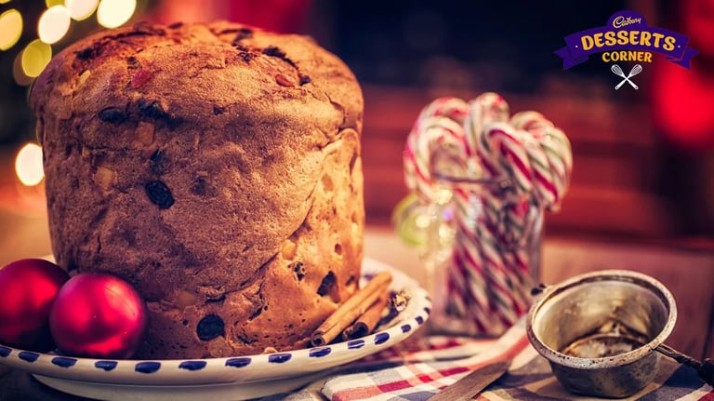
Q1. Work out how far the candy cane at (548,155) is from the camera's viewpoint. Answer in cm. Round it. Answer in JSON.
A1. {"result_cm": 79}

Q2. What is the Euclidean distance between the red and white striped candy cane at (432,141) and pixel (112,336) in cm? Round it. Answer in JSON.
A2. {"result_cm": 28}

Q3. camera to the red christmas ornament ball at (98,317) distance pls
Answer in cm. Round it. Answer in JSON.
A3. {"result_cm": 66}

Q4. Depth estimate for the red and white striped candy cane at (432,141), please. Answer in cm. Round it. Answer in JSON.
A4. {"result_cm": 82}

Q5. What's the camera depth reading for pixel (112,336) in cm? Round it. Answer in JSON.
A5. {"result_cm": 66}

Q6. Has pixel (530,206) got more than 37 cm of space between it and the camera? Answer in JSON.
A6. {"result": true}

